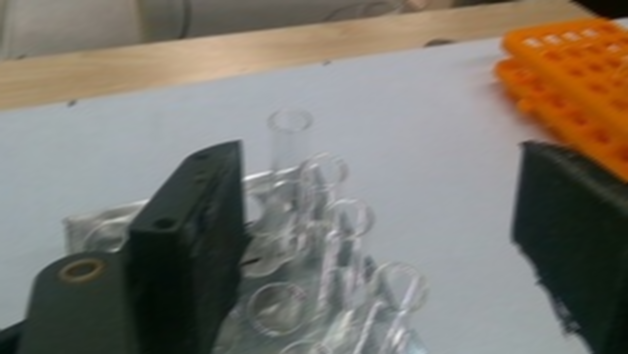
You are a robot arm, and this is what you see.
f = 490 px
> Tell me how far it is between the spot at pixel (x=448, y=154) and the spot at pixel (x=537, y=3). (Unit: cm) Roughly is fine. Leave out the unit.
38
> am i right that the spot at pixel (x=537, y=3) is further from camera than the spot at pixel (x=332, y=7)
no
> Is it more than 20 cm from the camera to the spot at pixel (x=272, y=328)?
no
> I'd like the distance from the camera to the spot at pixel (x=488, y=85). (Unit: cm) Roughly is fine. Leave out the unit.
41
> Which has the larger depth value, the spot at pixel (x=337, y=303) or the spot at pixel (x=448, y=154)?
spot at pixel (x=448, y=154)
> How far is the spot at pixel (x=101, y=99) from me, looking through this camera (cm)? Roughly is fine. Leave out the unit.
35
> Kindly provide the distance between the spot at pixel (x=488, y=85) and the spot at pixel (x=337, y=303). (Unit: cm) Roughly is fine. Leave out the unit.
31
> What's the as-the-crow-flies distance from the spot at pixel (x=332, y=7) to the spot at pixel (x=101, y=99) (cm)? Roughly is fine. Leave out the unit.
179
